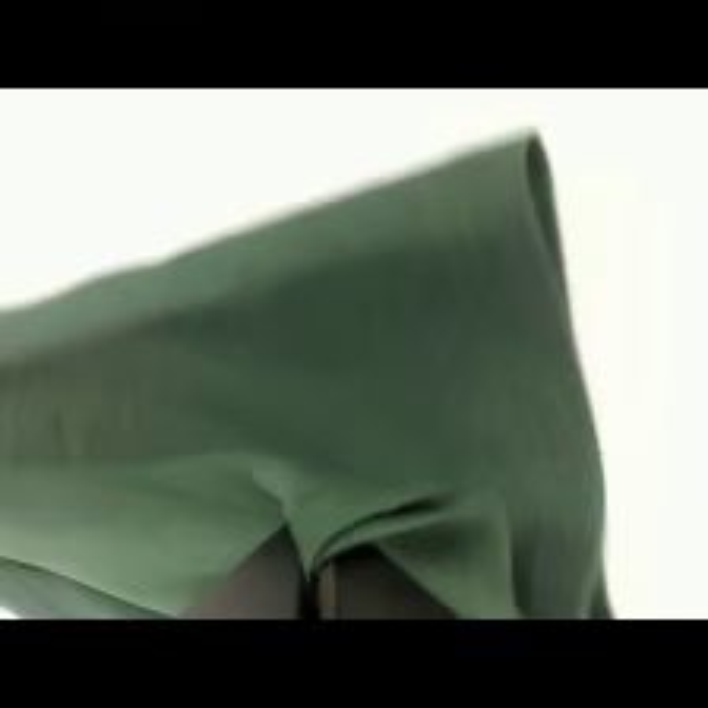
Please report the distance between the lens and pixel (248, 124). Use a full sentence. In this image, the depth of pixel (248, 124) is roughly 22.9 centimetres.
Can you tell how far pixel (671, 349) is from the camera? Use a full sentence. The depth of pixel (671, 349) is 17.2 centimetres.
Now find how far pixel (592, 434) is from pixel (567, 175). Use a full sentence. The real-world distance between pixel (567, 175) and pixel (592, 434) is approximately 6.6 centimetres.
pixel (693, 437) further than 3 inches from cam Yes
